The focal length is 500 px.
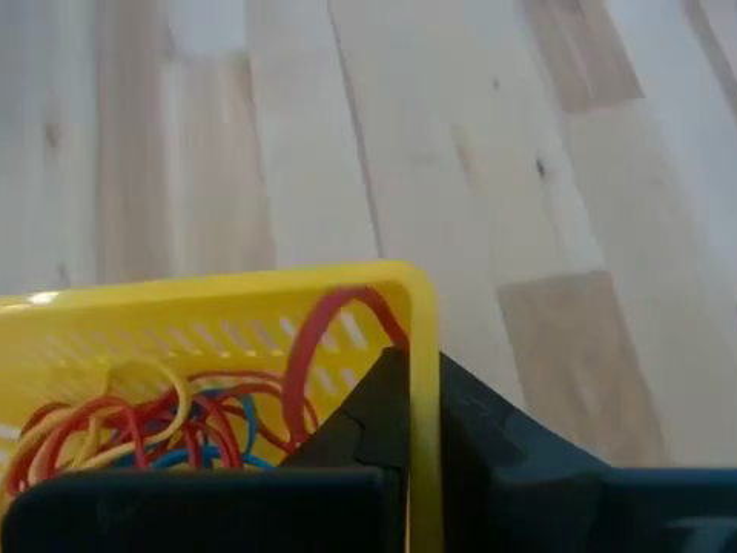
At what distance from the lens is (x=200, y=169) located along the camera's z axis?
229 millimetres

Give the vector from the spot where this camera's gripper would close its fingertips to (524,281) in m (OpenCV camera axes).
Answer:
(0.053, -0.018, 0.093)

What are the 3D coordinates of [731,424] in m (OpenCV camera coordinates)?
(0.133, 0.054, 0.180)

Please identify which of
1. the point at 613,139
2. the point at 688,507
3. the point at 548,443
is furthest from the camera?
the point at 613,139

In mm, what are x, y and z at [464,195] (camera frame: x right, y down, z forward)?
(42, -35, 216)

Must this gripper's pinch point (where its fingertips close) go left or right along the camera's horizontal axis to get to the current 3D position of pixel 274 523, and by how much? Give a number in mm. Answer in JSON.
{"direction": "left", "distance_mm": 17}

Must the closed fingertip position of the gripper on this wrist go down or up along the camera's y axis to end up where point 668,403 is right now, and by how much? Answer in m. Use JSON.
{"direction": "down", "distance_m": 0.027}

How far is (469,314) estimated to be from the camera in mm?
199

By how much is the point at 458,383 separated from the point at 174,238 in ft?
0.563

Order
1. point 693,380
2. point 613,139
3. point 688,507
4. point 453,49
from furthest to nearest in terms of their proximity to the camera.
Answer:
point 453,49
point 613,139
point 693,380
point 688,507

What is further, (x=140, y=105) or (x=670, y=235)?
(x=140, y=105)

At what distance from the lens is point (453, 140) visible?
8.86 inches

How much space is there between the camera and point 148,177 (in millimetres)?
230

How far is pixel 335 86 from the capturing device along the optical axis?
23.9 cm

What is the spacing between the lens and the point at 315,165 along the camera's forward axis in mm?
226

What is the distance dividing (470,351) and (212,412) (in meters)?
0.104

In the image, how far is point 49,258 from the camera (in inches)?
8.65

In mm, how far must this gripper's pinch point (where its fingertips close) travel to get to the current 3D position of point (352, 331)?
16

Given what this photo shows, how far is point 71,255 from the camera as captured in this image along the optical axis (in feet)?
0.720

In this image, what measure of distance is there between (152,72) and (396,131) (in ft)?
0.420

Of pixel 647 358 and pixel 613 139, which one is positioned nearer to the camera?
pixel 647 358

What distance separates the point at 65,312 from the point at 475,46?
21.3cm

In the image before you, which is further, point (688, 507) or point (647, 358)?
point (647, 358)

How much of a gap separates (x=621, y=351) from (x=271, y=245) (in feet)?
0.485

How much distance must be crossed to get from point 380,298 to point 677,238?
16.6 cm

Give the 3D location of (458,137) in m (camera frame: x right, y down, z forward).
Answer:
(0.041, -0.063, 0.225)

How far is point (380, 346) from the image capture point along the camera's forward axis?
11.3 centimetres
